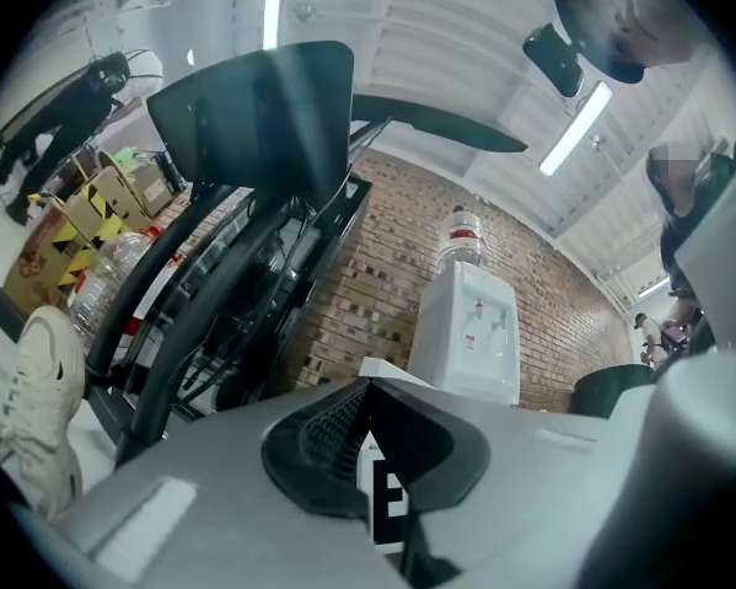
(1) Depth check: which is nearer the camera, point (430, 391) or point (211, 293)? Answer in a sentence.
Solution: From the camera's viewpoint, the closer of point (430, 391) and point (211, 293) is point (430, 391).
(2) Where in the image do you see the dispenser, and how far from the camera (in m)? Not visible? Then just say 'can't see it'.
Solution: (469, 331), 0.529 m
